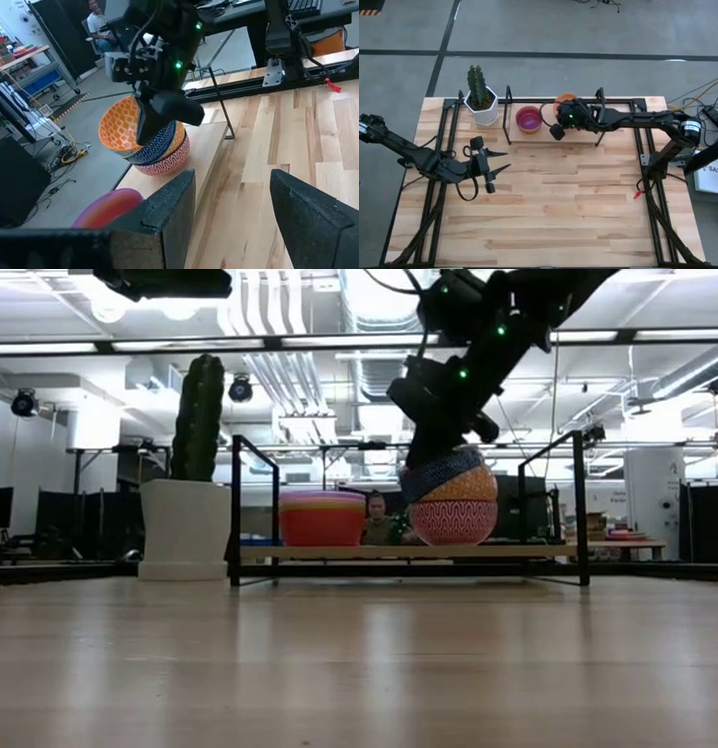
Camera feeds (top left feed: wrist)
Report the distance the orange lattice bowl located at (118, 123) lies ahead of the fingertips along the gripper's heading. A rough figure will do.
306 mm.
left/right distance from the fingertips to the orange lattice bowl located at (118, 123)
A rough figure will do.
Left 173 mm.
